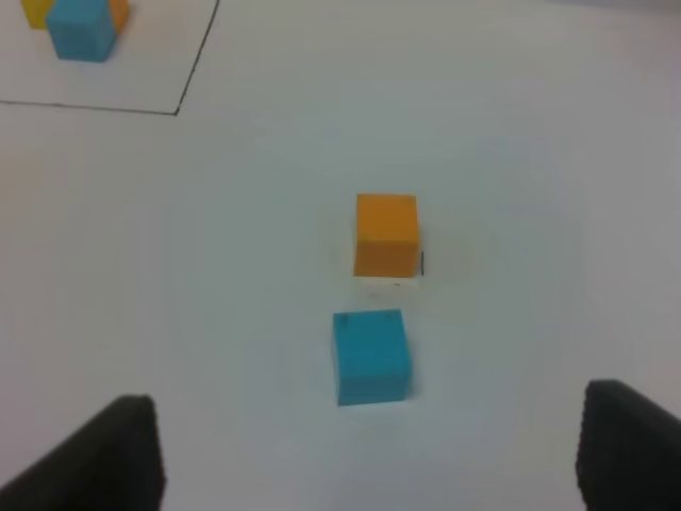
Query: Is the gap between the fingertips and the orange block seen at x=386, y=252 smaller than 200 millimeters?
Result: No.
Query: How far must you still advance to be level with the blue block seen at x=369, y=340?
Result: Around 22.0 centimeters forward.
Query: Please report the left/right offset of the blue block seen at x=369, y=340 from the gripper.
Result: 1.4 centimeters to the right or so.
